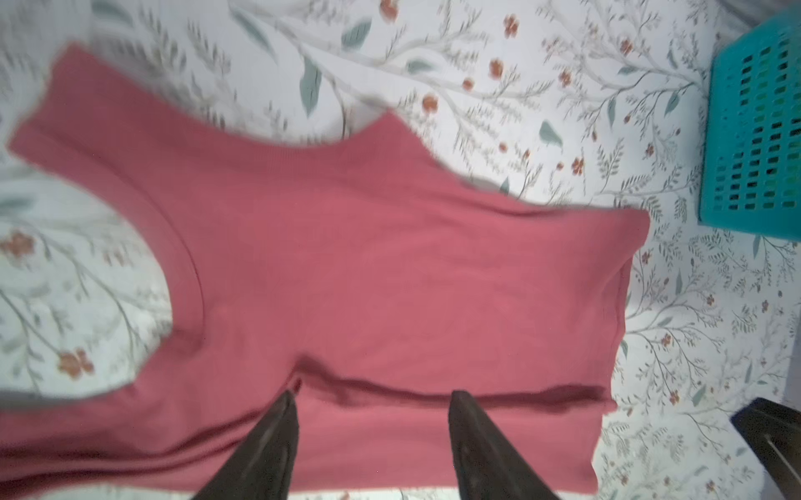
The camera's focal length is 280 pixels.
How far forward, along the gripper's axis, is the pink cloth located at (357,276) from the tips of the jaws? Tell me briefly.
Something like 131 mm.
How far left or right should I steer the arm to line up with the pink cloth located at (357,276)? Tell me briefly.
From here, 15 mm left.
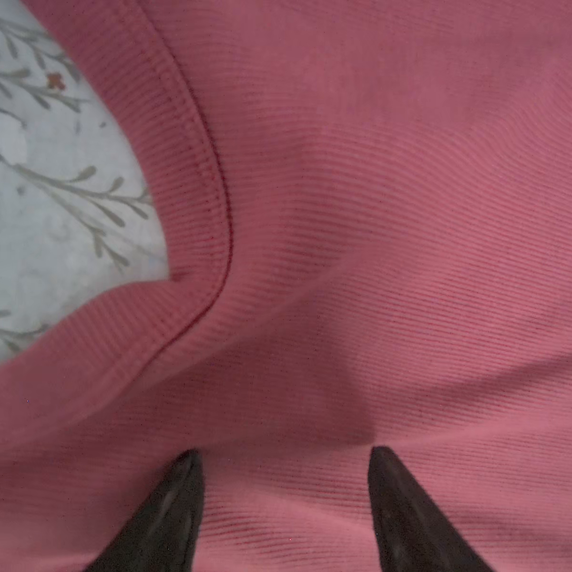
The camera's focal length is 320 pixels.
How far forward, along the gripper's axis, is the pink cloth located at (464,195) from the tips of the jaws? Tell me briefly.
Something like 25 mm.
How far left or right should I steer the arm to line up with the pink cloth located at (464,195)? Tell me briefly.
From here, 48 mm right.
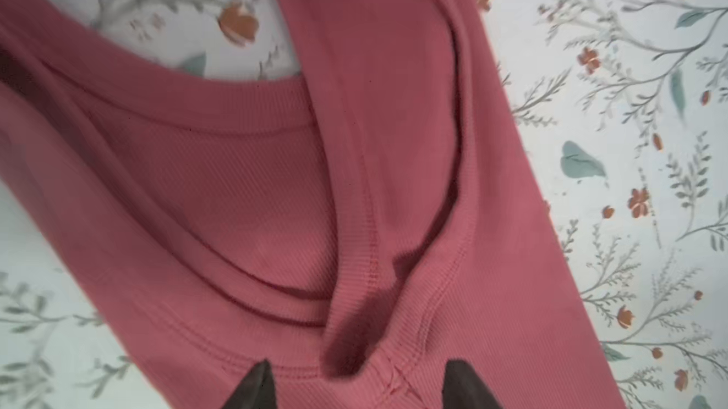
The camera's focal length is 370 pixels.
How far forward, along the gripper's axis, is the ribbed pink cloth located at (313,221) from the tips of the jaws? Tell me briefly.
Something like 69 mm.
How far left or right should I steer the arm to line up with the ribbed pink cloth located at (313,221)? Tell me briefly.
From here, 21 mm left.
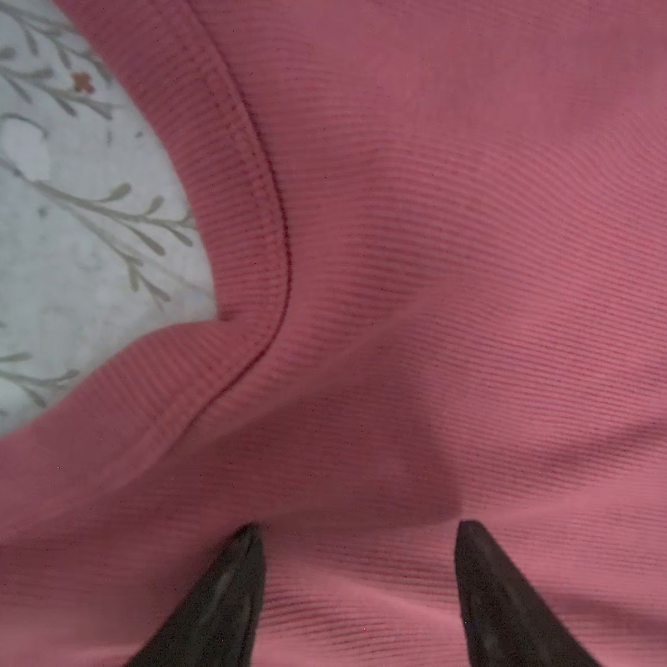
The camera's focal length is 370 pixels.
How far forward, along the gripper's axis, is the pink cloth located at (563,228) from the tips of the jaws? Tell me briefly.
Something like 26 mm.
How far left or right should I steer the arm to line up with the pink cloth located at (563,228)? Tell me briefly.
From here, 47 mm right.
